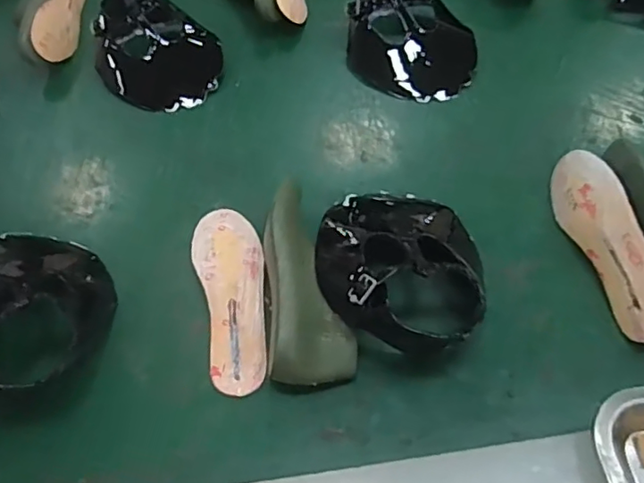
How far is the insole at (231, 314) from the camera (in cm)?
53.1
